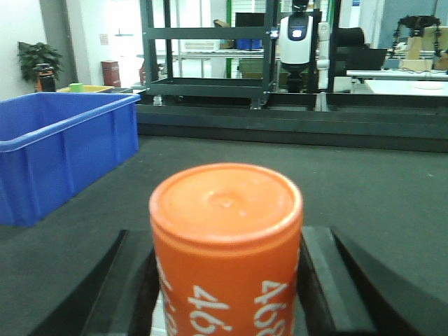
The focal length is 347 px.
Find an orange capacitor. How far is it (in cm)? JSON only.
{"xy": [228, 245], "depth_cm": 8.3}
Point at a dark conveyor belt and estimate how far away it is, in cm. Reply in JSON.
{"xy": [365, 190], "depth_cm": 77.6}
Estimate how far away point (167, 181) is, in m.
0.109
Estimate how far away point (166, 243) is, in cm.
8.9
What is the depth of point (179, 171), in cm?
89.4
